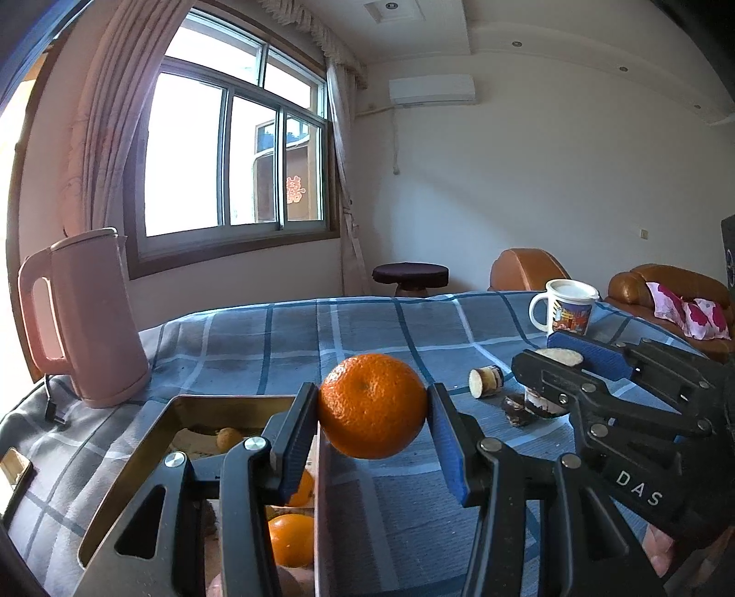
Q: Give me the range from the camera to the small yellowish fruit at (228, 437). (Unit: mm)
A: 201
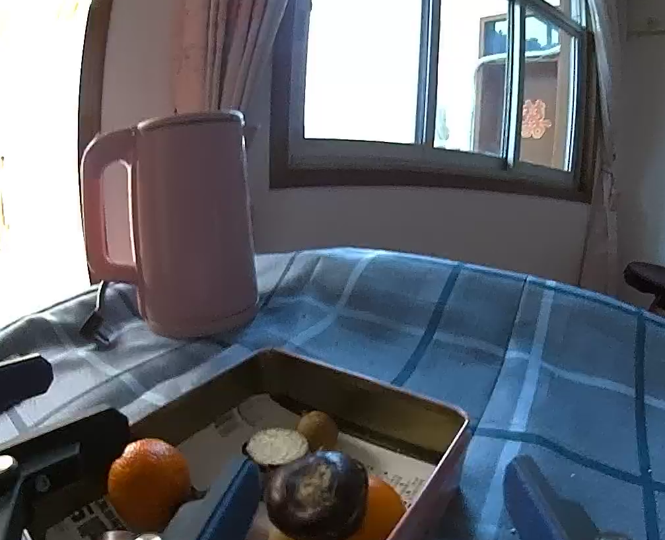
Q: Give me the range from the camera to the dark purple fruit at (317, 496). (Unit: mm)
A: 125
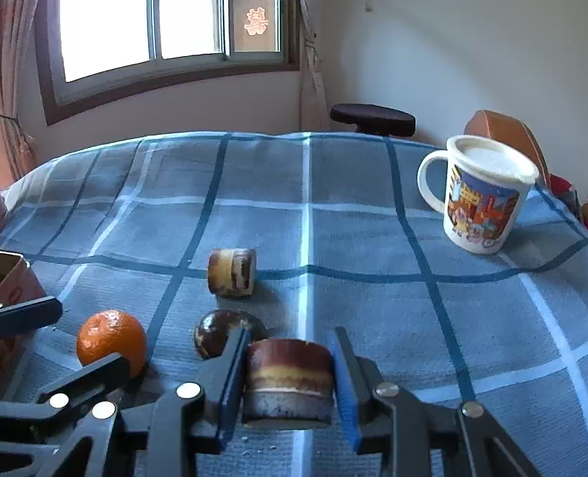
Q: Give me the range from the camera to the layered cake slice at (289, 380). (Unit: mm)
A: 87
